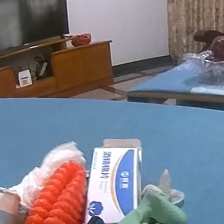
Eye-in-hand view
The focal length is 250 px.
In the real scene, pixel x=43, y=195 and the TV near x=23, y=19 are separated by 9.8 ft, point to point.
With pixel x=22, y=92 set to zero depth, pixel x=167, y=16 sits at 4.1 ft.
From pixel x=125, y=29 to pixel x=22, y=92 it is 6.0 ft.
From pixel x=167, y=16 to pixel x=134, y=45 it is 2.8 ft.
Of pixel x=2, y=67 and pixel x=134, y=45, the one with the larger depth is pixel x=134, y=45.
Between the TV near x=23, y=19 and pixel x=125, y=29, the one that comes first in depth is the TV near x=23, y=19.
Looking at pixel x=43, y=195 and pixel x=102, y=89, what sits nearer the lens is pixel x=43, y=195.
